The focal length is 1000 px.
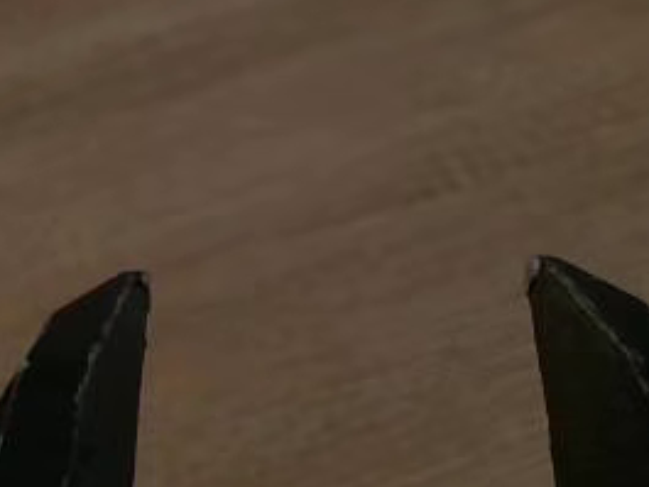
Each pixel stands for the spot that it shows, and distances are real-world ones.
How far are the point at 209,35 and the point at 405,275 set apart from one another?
147mm

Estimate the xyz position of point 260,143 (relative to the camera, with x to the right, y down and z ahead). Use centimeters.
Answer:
(-2.1, -3.3, 32.1)

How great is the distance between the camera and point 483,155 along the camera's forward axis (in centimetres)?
30.5

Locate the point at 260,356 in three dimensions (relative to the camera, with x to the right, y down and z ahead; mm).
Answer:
(-16, 28, 255)

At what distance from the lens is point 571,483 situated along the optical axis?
9.8 cm

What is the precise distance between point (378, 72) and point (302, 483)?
16.4 cm

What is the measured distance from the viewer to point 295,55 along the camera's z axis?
0.356 m

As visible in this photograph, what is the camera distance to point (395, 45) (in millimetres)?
354

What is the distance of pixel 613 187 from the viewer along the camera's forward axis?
28.8cm

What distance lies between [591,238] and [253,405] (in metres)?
0.102

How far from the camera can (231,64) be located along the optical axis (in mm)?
355

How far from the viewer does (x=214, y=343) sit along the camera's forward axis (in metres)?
0.259

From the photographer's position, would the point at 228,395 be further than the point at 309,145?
No

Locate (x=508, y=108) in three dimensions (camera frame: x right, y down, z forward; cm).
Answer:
(5.8, -4.4, 32.1)

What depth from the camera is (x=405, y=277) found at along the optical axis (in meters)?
0.270

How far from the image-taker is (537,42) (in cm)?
34.6

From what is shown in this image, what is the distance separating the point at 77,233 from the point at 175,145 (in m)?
0.047

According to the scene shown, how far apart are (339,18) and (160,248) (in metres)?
0.129

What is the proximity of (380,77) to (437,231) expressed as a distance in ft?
0.263
